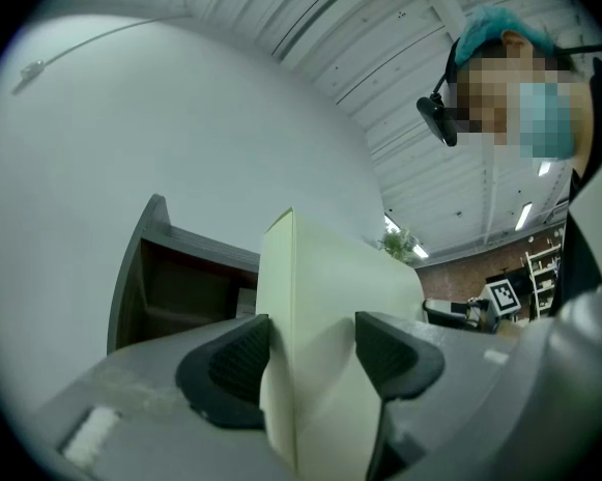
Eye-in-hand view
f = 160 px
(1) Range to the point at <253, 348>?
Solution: roughly 8.8 cm
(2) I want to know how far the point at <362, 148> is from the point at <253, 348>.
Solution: roughly 142.0 cm
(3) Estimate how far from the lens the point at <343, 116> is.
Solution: roughly 113.1 cm
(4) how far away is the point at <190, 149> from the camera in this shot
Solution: roughly 30.9 cm
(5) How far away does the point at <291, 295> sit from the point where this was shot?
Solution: roughly 10.3 cm
